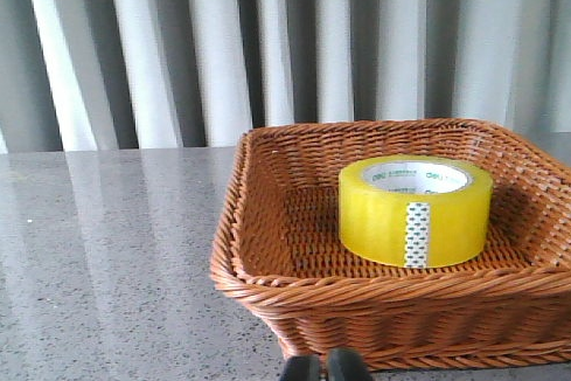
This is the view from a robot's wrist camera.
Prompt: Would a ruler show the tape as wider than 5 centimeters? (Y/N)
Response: Y

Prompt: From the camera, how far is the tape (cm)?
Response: 37.3 centimeters

